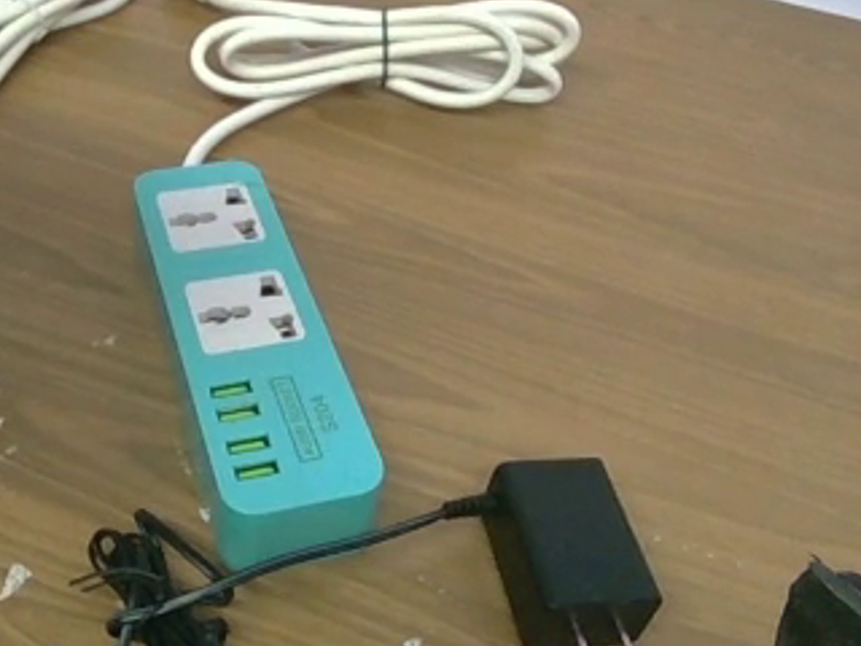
Could you tell me how far apart the black plug @ (574, 571) and the teal power strip @ (289, 461) really are? 8.4 cm.
Can you tell whether the black plug @ (574, 571) is broader than 8 cm? No.
Please tell me the depth of the teal power strip as seen from the camera. 30.3 cm.
Planning a pinch grasp on the teal power strip: how wide is it? 4.9 cm.
